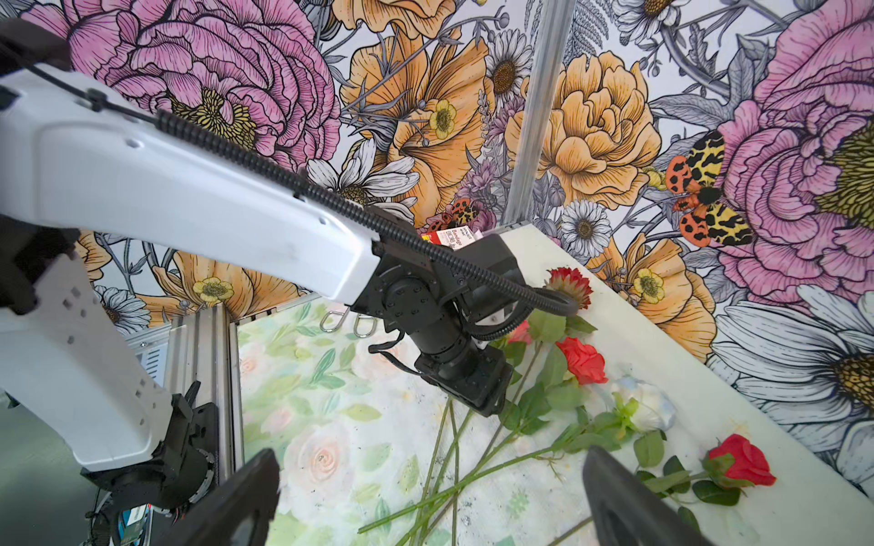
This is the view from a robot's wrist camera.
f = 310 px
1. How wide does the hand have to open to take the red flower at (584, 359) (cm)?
Approx. 5 cm
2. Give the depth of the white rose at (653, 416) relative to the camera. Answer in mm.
Approx. 404 mm
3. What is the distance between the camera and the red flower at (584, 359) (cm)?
Approx. 46 cm
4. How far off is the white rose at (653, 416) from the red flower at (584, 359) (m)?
Approx. 0.10 m
